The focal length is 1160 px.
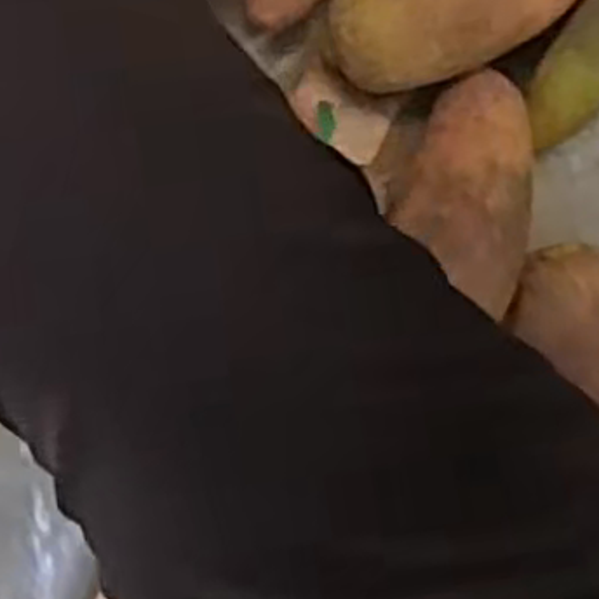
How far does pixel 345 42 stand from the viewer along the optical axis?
2.216 ft

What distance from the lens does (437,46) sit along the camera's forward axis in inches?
26.41

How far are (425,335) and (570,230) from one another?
0.424 m

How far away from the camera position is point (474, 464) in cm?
38.0

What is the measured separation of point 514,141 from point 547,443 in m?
0.336

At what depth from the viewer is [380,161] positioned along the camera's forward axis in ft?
2.441

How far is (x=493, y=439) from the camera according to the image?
1.261 ft

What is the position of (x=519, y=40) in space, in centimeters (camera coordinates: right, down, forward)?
(13.3, -15.6, 69.6)

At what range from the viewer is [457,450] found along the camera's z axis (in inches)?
14.94

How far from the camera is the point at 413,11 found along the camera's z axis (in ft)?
2.145

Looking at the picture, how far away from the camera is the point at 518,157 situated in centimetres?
68.8

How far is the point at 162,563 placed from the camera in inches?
14.59

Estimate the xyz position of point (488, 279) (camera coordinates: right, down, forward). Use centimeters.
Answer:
(10.9, -1.3, 68.6)

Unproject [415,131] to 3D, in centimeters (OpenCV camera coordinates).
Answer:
(7.4, -10.8, 74.0)

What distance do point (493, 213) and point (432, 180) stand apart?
4.1 centimetres
